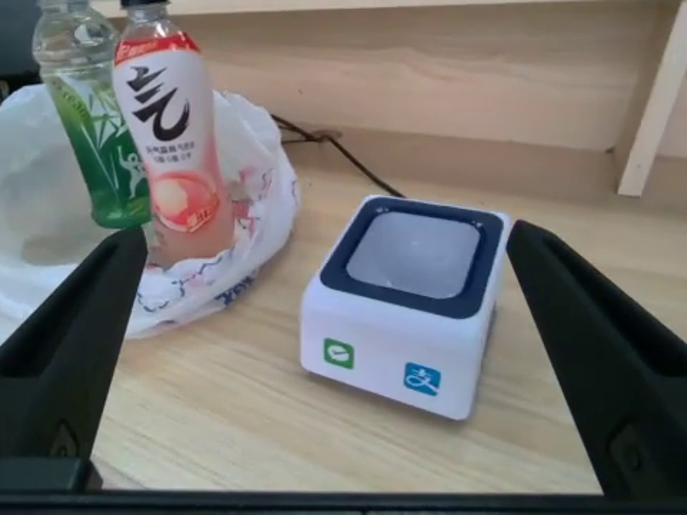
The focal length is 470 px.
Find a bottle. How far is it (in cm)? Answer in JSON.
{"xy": [162, 85], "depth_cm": 30.8}
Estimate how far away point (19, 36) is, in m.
0.656
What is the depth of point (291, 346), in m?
0.312
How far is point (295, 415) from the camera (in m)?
0.269
